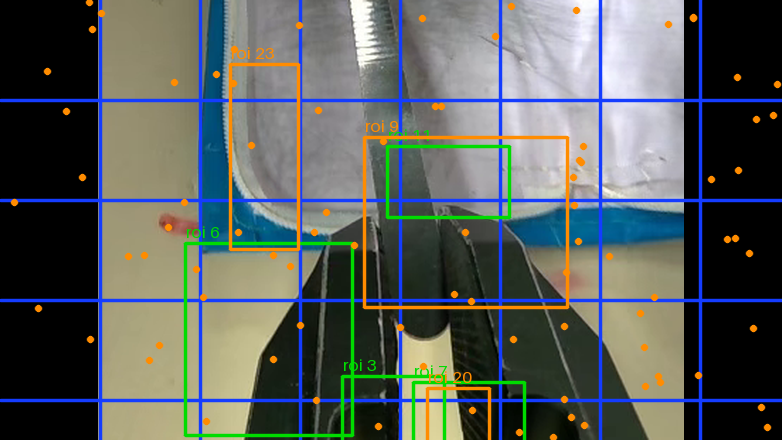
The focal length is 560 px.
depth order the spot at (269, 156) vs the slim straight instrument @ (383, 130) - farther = spot at (269, 156)
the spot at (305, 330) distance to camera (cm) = 7.0
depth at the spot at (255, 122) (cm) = 13.6
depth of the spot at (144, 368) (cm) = 12.8
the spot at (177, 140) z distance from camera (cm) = 13.8
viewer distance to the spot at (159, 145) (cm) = 13.7
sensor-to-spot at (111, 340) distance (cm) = 12.9
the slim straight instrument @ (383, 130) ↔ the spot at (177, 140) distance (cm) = 5.8
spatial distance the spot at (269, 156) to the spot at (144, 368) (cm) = 5.8
